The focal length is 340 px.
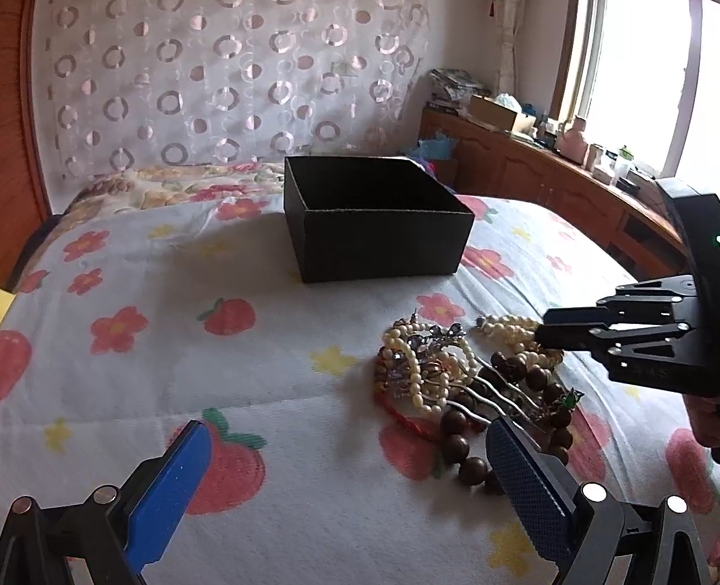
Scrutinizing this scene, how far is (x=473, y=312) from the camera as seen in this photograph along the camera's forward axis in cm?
24.2

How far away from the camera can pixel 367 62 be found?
1754 mm

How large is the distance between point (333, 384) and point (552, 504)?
130 mm

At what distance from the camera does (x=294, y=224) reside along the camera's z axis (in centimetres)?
25.9

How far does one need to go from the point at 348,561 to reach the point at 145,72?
214.6cm

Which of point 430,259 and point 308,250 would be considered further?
point 430,259

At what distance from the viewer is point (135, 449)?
12.4 cm

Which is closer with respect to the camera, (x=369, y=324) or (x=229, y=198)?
(x=369, y=324)

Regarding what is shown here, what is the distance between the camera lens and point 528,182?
147.1cm

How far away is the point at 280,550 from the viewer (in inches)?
4.07

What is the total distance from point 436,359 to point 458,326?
2.9cm

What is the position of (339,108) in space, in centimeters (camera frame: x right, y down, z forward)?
(-11.5, -114.7, 190.4)

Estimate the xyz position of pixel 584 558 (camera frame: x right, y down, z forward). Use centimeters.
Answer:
(4.3, 4.8, 3.8)

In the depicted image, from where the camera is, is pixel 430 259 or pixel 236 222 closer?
pixel 430 259

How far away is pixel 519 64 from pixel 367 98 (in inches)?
40.94

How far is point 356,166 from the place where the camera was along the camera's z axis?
31.9cm

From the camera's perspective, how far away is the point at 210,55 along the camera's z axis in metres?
1.424

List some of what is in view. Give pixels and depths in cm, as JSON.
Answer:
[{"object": "wooden cabinet", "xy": [545, 175], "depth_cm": 136.5}, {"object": "floral quilt", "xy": [184, 186], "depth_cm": 104.4}]
